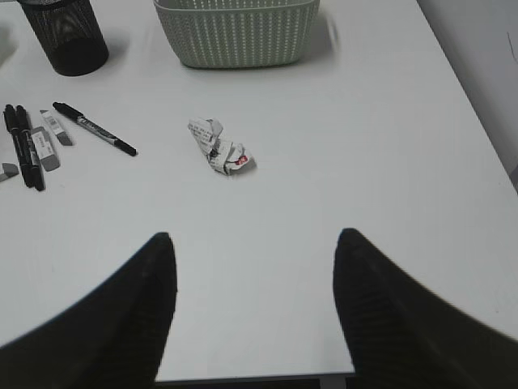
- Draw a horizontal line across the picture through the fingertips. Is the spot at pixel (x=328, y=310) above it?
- No.
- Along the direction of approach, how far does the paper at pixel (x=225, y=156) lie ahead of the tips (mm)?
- Roughly 292 mm.
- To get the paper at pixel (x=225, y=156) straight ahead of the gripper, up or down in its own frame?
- Down.
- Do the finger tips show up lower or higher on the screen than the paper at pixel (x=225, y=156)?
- Lower.
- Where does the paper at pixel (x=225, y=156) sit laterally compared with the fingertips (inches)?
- 1.1 in left.
